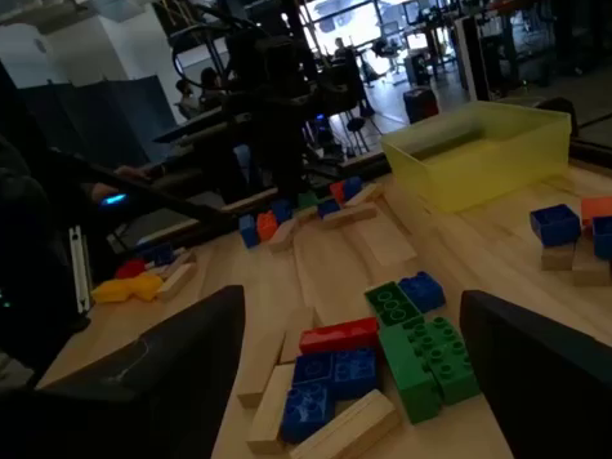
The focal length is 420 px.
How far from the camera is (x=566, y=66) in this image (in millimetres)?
4071

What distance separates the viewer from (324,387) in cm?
30.1

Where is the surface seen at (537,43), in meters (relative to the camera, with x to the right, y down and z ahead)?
(2.469, -1.980, 4.367)

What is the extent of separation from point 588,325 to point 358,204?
35.9cm

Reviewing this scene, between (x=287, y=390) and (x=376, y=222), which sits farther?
(x=376, y=222)

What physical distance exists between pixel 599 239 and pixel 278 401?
0.276 m

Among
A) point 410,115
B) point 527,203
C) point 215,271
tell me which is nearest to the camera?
point 527,203

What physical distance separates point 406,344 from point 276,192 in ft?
1.839

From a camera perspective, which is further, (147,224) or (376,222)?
(147,224)

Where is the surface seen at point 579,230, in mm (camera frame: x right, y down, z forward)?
(233, 1, 348)

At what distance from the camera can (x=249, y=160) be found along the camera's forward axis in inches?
47.13

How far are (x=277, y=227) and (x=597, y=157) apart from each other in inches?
17.33

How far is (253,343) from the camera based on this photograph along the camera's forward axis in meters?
0.421

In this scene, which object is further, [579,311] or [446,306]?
[446,306]

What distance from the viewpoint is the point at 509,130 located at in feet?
2.106

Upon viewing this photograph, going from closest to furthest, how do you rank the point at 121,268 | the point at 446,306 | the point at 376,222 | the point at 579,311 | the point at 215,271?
1. the point at 579,311
2. the point at 446,306
3. the point at 376,222
4. the point at 215,271
5. the point at 121,268

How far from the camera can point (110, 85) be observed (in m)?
4.486

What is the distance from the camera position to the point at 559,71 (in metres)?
4.130

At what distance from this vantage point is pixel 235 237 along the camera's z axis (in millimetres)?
721

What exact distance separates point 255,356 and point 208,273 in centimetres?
27.3

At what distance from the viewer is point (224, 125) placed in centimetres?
111.9

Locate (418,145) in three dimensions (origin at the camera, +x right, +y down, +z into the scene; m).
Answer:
(0.199, -0.149, 0.739)

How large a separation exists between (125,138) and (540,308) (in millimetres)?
4760
